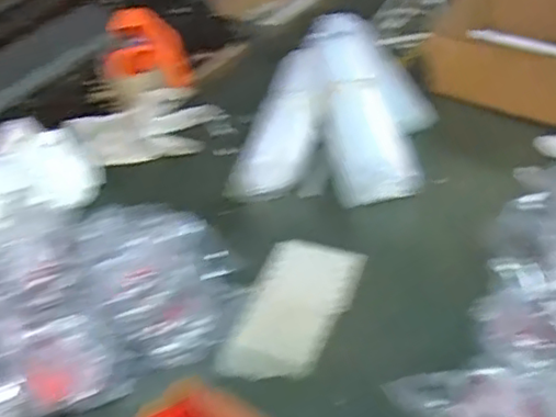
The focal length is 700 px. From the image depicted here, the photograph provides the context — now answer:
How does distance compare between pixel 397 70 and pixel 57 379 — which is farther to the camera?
pixel 397 70

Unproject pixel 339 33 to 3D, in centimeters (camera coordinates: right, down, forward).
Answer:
(7.6, -21.6, 86.3)

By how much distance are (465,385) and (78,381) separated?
0.33 meters

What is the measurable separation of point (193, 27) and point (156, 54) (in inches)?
4.05

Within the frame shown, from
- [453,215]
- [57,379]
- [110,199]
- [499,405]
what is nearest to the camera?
[499,405]

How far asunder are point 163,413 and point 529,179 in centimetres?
41.5

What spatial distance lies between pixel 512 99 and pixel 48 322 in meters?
0.55

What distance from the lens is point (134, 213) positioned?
0.74 metres

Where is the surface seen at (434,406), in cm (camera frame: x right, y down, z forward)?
(12.7, 16.0, 56.4)

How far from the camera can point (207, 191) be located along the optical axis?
32.01 inches

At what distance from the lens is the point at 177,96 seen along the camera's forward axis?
2.887 ft

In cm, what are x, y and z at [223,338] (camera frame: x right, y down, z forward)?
(-5.2, 12.3, 67.2)

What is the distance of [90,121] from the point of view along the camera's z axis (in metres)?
0.86

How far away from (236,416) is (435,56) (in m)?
0.51

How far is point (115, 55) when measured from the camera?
0.93 metres

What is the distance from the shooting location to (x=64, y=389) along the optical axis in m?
0.62

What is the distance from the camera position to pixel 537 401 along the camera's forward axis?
0.54 m

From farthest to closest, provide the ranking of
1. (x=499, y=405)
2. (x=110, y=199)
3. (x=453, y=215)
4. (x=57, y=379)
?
1. (x=110, y=199)
2. (x=453, y=215)
3. (x=57, y=379)
4. (x=499, y=405)

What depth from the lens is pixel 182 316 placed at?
26.07 inches

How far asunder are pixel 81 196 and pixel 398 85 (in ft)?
1.25

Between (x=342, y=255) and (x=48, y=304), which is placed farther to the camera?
(x=342, y=255)

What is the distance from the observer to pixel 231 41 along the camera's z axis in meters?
1.01

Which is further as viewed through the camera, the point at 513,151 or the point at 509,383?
the point at 513,151
